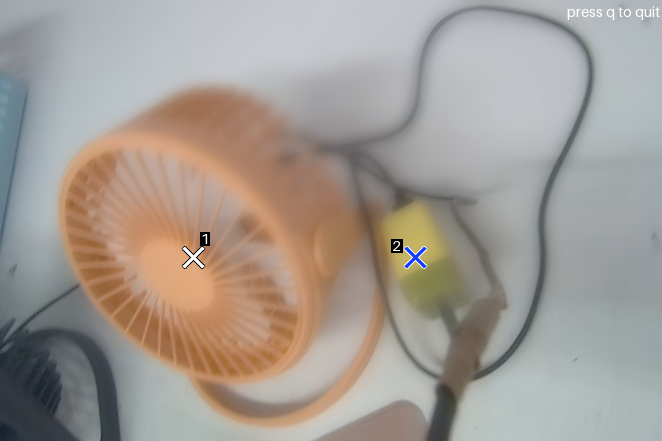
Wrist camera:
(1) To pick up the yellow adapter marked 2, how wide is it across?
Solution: 2.6 cm
